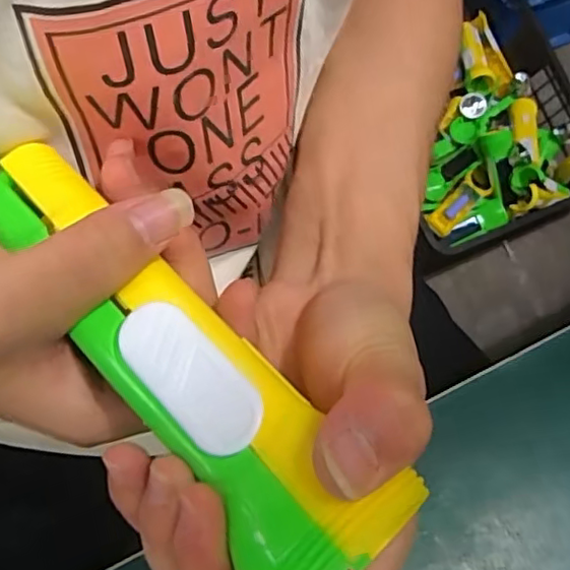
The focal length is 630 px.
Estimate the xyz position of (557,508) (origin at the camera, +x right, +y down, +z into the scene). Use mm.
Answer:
(133, 109, 299)

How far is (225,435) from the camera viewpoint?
0.153 m

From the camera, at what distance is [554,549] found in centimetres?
29.3

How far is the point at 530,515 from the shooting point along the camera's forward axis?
305 millimetres

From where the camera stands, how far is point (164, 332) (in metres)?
0.166

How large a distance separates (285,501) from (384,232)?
13.4 cm

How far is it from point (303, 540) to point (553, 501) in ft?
0.705

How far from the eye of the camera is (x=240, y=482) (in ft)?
0.478

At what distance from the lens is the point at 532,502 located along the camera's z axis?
0.307 meters

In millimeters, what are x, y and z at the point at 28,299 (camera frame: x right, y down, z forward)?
(-65, 4, 161)

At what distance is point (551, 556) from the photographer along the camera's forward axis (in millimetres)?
292

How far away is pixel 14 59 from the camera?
18.4cm

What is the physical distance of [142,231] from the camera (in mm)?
170

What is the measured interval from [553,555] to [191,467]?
0.221 meters

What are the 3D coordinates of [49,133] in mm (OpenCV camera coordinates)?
(-77, -49, 211)
